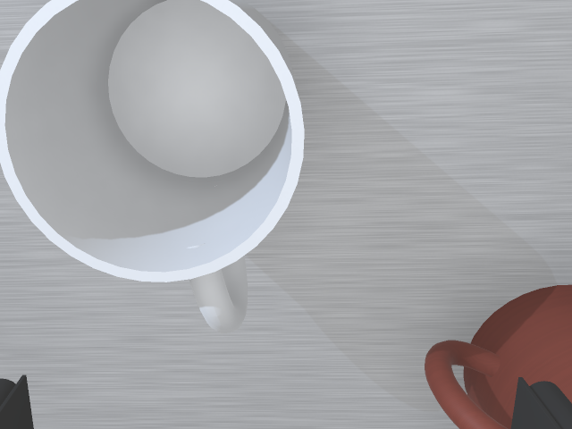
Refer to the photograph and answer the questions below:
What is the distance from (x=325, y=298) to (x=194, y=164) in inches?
3.33

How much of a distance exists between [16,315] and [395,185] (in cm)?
18.2

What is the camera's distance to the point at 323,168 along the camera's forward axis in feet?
0.798

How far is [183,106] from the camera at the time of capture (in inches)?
9.05

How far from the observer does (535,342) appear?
0.235m

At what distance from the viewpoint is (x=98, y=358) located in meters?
0.273

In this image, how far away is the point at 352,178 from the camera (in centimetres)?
24.5

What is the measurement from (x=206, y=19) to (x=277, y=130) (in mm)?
50

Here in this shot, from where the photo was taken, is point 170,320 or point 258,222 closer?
point 258,222

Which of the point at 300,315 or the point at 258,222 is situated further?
the point at 300,315

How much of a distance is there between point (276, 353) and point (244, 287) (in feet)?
0.245

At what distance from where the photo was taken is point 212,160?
0.237m

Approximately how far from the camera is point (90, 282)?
259 millimetres

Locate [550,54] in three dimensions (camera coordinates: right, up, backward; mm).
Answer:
(101, 62, -230)

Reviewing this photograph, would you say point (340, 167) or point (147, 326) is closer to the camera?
point (340, 167)

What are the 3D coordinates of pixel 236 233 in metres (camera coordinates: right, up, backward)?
(-0.014, -0.005, -0.161)

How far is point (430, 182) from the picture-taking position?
246 mm

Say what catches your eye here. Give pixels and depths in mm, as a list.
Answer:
- mug (153, 138): 234 mm
